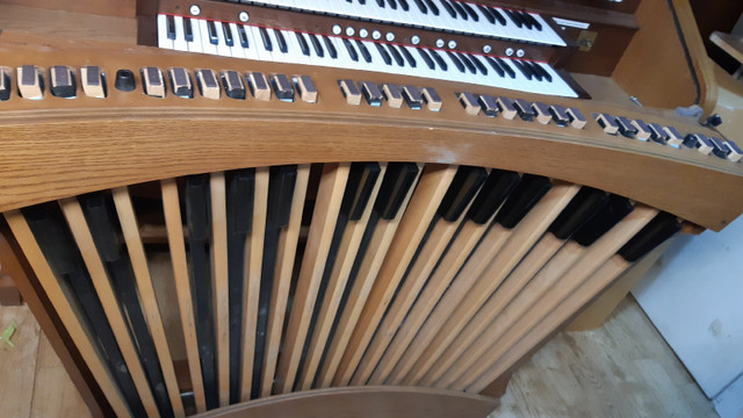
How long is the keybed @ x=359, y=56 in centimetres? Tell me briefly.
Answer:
close to 80 centimeters
